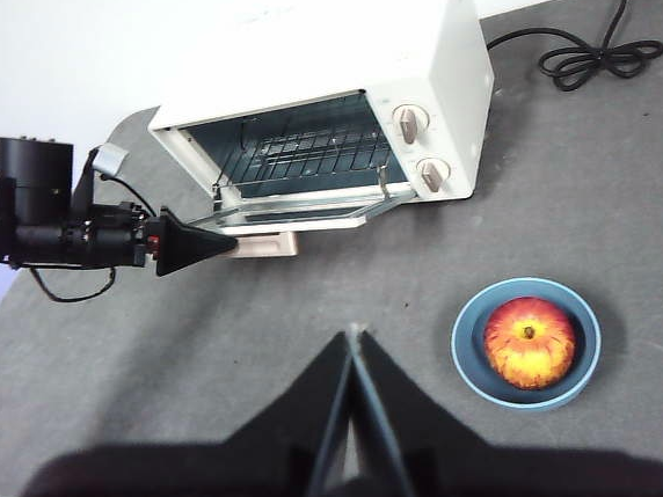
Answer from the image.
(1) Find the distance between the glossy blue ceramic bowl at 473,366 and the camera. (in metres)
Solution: 0.468 metres.
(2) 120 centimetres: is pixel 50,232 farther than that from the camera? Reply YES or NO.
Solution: NO.
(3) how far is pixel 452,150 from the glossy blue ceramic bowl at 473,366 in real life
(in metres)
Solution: 0.218 metres.
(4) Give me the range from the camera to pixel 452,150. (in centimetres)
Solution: 53.2 centimetres.
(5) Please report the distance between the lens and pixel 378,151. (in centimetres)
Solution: 62.6 centimetres.
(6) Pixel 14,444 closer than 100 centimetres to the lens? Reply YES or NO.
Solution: YES.
